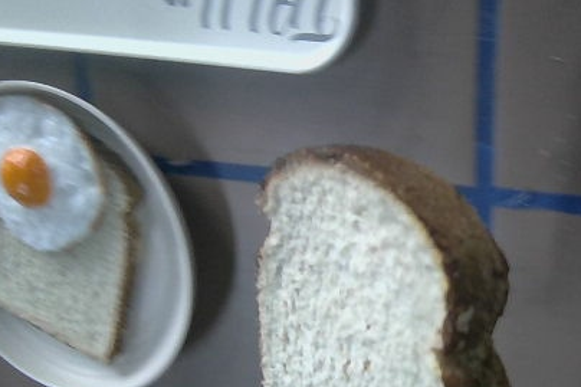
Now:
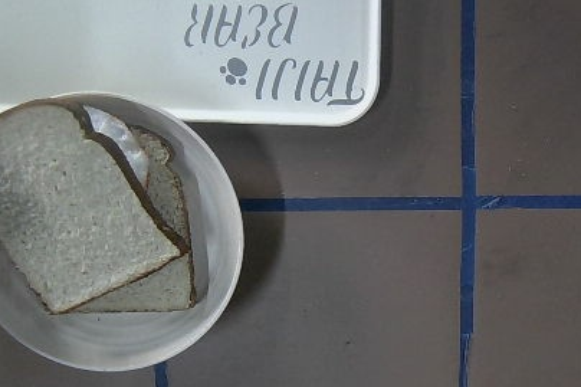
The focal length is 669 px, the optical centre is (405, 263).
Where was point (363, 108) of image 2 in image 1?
[336, 48]
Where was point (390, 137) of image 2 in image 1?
[375, 92]
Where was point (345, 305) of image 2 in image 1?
hidden
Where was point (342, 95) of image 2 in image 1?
[310, 27]
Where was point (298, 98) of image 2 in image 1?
[253, 29]
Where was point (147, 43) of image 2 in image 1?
out of view
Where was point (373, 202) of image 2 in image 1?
hidden
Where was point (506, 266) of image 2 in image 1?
[530, 291]
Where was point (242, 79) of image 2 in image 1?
out of view
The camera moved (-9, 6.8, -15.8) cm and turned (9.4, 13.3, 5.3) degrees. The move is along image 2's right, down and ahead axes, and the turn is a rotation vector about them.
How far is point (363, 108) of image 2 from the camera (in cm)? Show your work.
In image 1: (336, 48)
Lens distortion: small
Corrected for the turn = (336, 48) rotated by (-9.4, -13.3, -5.3) degrees = (163, 171)
Parallax in x = 163 − 363 = -200 px
Pixels from centre = 163 − 405 = -242 px
Depth = (focal length × move right − pixels from centre × move ahead) / parallax = (669 × (-9) − (-242) × (-15.8)) / (-200) = (-6021 − 3823.6) / (-200) = -9844.6 / (-200) = 49.2 cm
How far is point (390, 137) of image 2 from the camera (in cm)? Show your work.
In image 1: (375, 92)
Lens distortion: small
Corrected for the turn = (375, 92) rotated by (-9.4, -13.3, -5.3) degrees = (207, 212)
Parallax in x = 207 − 390 = -183 px
Pixels from centre = 207 − 405 = -198 px
Depth = (focal length × move right − pixels from centre × move ahead) / parallax = (669 × (-9) − (-198) × (-15.8)) / (-183) = (-6021 − 3128.4) / (-183) = -9149.4 / (-183) = 50.0 cm
